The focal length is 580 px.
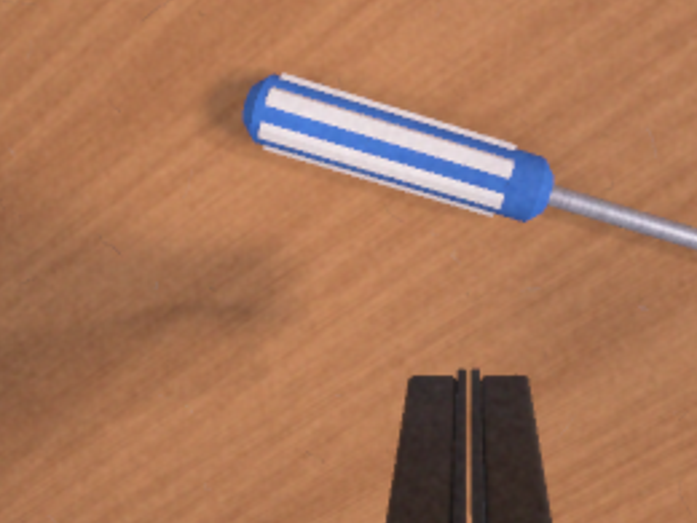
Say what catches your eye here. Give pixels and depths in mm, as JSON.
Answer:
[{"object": "screwdriver", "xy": [467, 170], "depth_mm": 116}]

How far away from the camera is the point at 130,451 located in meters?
0.188

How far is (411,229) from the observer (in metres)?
0.141

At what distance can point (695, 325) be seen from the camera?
0.135m

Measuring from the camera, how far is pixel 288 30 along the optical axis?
0.418ft

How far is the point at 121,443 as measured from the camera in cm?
18.7

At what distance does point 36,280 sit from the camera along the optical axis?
16.9cm

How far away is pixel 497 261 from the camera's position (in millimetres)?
140

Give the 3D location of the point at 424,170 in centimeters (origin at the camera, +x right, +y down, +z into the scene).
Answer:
(1.6, -1.9, 11.8)

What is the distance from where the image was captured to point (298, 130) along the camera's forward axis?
0.120m

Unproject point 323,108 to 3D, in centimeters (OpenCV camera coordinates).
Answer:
(-0.4, -3.1, 11.8)
